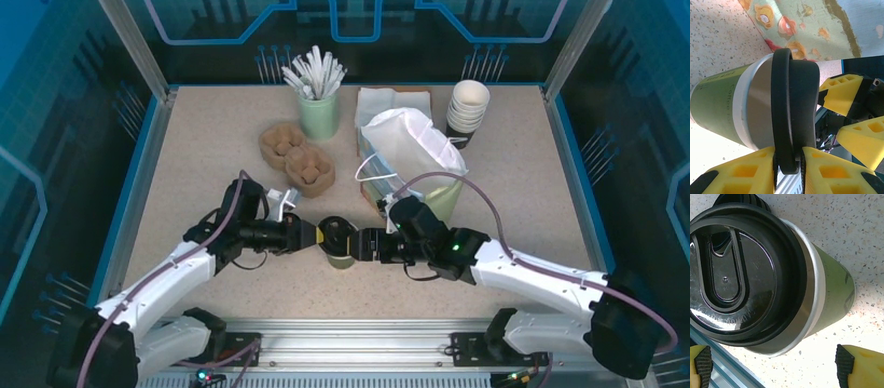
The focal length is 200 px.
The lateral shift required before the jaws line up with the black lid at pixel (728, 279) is 2.6 cm to the left.
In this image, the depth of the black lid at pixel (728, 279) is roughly 11.7 cm.
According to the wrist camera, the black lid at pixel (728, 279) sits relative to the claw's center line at 2.1 cm up.
